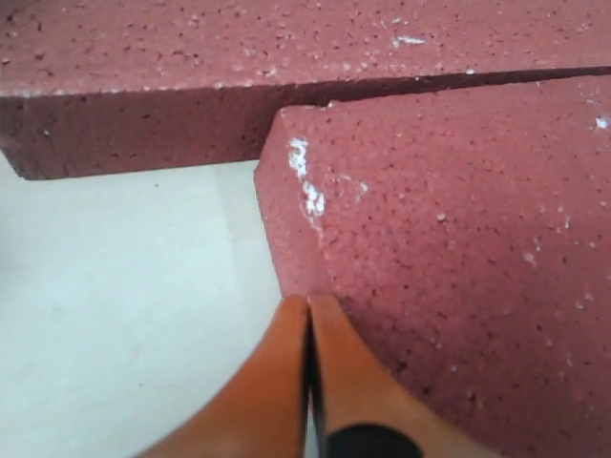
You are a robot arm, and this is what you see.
<question>In this picture, how far from the camera is the spot at pixel (49, 386), in centimeters? Digits only.</question>
<answer>14.1</answer>
<question>For this image, determine the depth of the spot at pixel (52, 391). Measure in centimeters. Digits only.</question>
<answer>14.0</answer>
<question>Give the 3D distance separating the spot at pixel (247, 386) and the spot at pixel (94, 259). Measure in centimeters. Digits only.</question>
<answer>10.2</answer>
<question>Depth-wise, which is further back, the spot at pixel (358, 157) or the spot at pixel (247, 386)?</question>
<answer>spot at pixel (358, 157)</answer>
<question>Estimate how far from the lens the spot at pixel (94, 259) is. Measure in centimeters. Digits only.</question>
<answer>15.8</answer>
<question>What is the distance between the camera and the spot at pixel (391, 160), in centimeters? Digits only.</question>
<answer>14.7</answer>
<question>Depth estimate for the spot at pixel (275, 55), please. Measure in centimeters. Digits only.</question>
<answer>15.2</answer>
